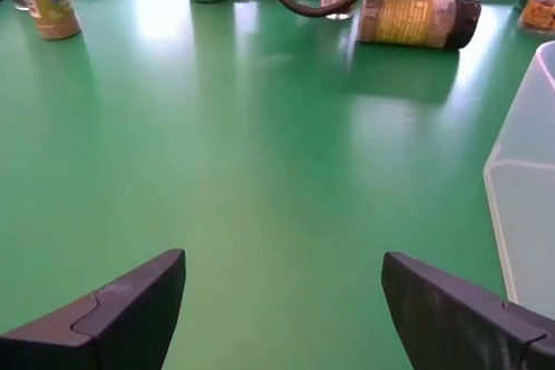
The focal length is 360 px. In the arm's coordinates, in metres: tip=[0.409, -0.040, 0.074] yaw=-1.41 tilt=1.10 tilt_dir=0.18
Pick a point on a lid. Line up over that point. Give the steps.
Lid: pixel (459, 37)
Where the gripper would land: (279, 363)
Error right in the image ≈ 0.181 m
Error up in the image ≈ 0.284 m
Image right, in the arm's axes = (cos(yaw), sin(yaw)) = (cos(-1.41), sin(-1.41)) = (0.160, -0.987)
Image up, in the arm's axes = (-sin(yaw), cos(yaw)) = (0.987, 0.160)
Move = error right × image right + error up × image up = 0.181 × (0.160, -0.987) + 0.284 × (0.987, 0.160) = (0.309, -0.133) m
New position = tip + move = (0.409, -0.040) + (0.309, -0.133) = (0.718, -0.173) m
Length of the move = √(0.309² + (-0.133)²) = 0.336 m
Lined up before moving (within 0.02 m)? 0.336 ≥ 0.02, so no
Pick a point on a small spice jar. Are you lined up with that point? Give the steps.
Small spice jar: pixel (432, 22)
Where the gripper would land: (279, 363)
Error right in the image ≈ 0.155 m
Error up in the image ≈ 0.291 m
Image right, in the arm's axes = (cos(yaw), sin(yaw)) = (cos(-1.41), sin(-1.41)) = (0.160, -0.987)
Image up, in the arm's axes = (-sin(yaw), cos(yaw)) = (0.987, 0.160)
Move = error right × image right + error up × image up = 0.155 × (0.160, -0.987) + 0.291 × (0.987, 0.160) = (0.312, -0.106) m
New position = tip + move = (0.409, -0.040) + (0.312, -0.106) = (0.721, -0.146) m
Length of the move = √(0.312² + (-0.106)²) = 0.330 m
Lined up (within 0.02 m)? 0.330 ≥ 0.02, so no
